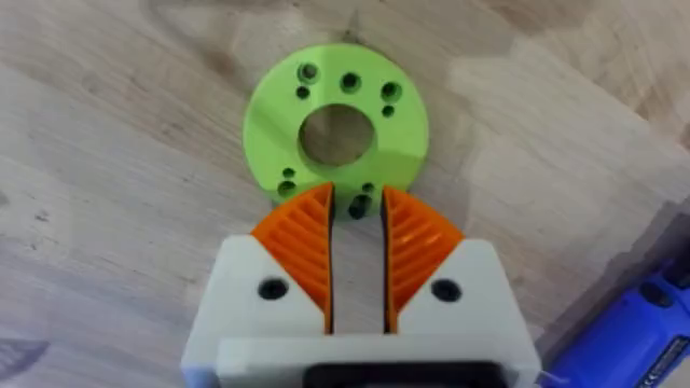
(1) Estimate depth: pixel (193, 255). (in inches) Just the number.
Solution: 9.1
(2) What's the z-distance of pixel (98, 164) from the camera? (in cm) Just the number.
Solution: 20.7
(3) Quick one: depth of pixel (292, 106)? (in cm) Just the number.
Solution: 18.1
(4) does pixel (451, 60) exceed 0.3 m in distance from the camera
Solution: No
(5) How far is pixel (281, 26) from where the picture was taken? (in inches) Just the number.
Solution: 7.4
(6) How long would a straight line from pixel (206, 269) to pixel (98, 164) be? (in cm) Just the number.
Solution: 8.2
